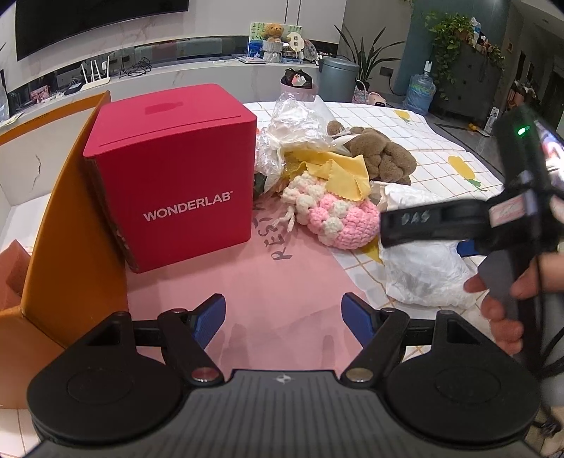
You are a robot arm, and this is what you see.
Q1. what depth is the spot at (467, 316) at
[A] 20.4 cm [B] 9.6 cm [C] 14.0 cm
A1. [A]

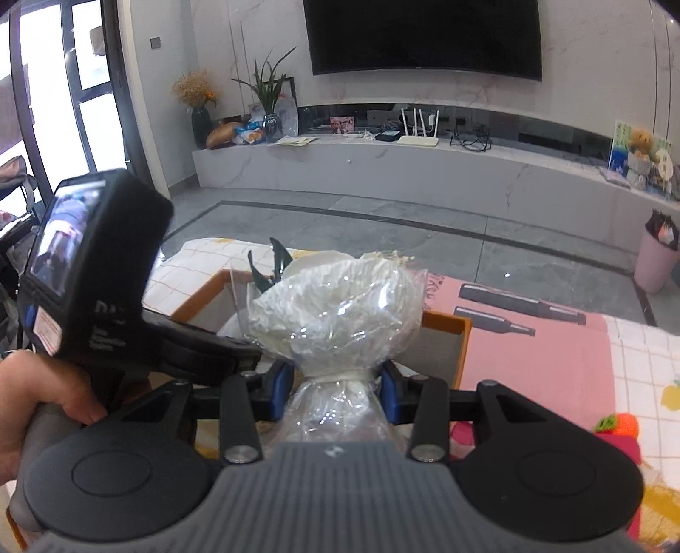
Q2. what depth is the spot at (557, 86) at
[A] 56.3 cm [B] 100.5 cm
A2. [B]

